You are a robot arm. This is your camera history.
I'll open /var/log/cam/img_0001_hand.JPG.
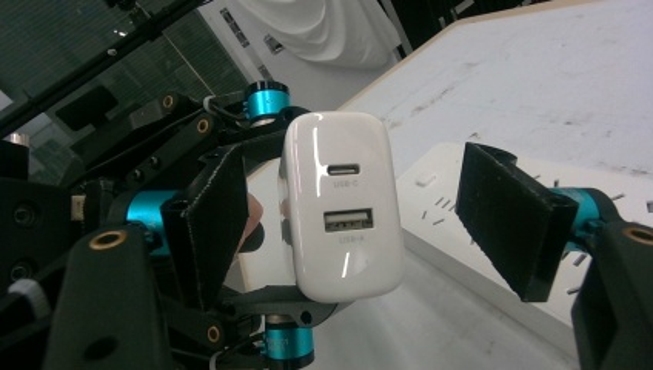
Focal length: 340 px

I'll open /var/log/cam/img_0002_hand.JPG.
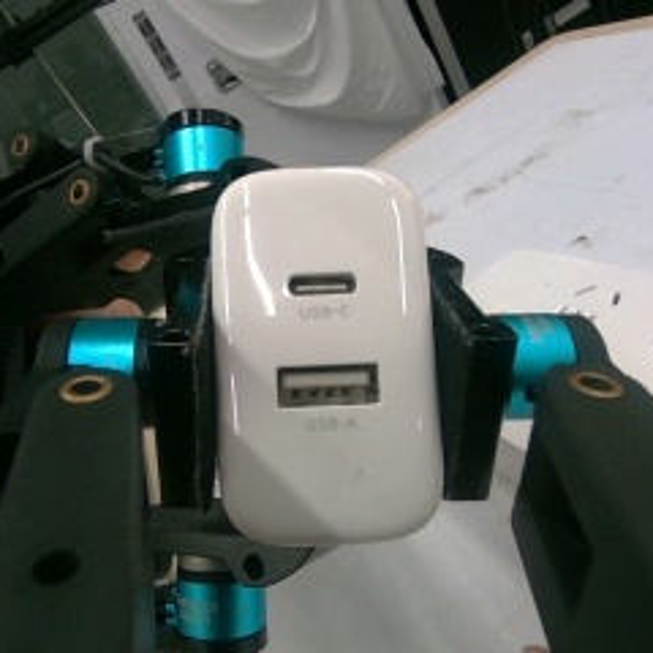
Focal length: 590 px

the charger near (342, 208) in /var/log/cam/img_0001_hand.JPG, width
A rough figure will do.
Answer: About 1 inch.
